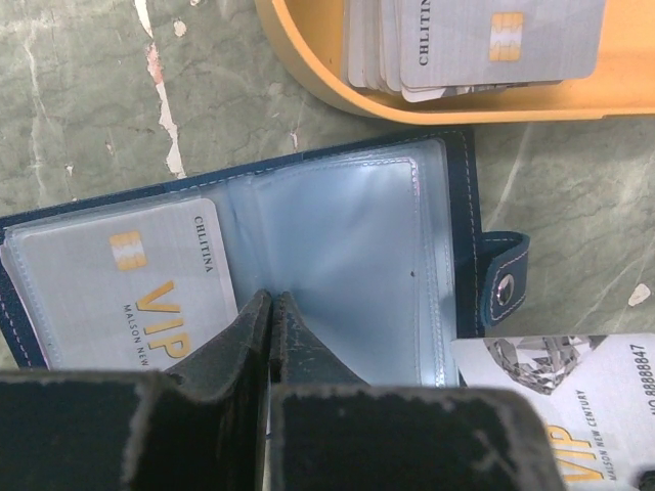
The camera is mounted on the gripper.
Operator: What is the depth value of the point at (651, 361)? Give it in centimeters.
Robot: 11.6 cm.
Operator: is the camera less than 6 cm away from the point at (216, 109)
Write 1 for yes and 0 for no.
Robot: 0
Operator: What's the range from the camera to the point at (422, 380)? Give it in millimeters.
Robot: 161 mm.
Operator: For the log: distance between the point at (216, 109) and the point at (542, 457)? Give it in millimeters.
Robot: 124 mm.
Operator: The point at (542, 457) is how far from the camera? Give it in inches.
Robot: 1.3 in.
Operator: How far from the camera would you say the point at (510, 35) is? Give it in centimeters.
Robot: 11.3 cm.
